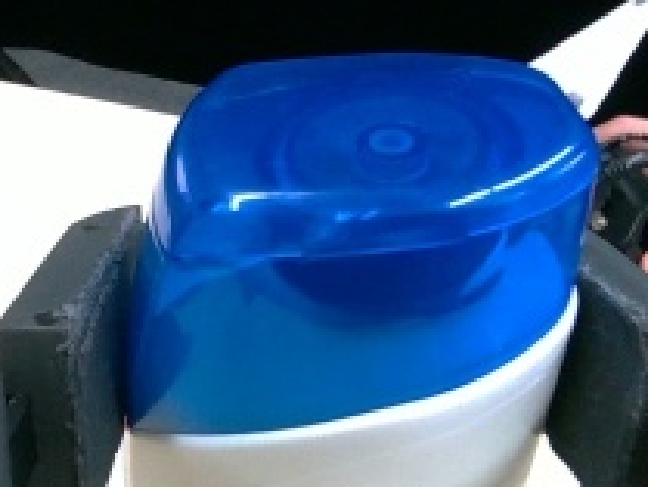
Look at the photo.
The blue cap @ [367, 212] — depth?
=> 65mm.
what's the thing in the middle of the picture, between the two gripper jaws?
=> a bottle with a cap
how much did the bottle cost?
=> i can't tell what it cost from the photo.
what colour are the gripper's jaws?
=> they're black or dark grey.
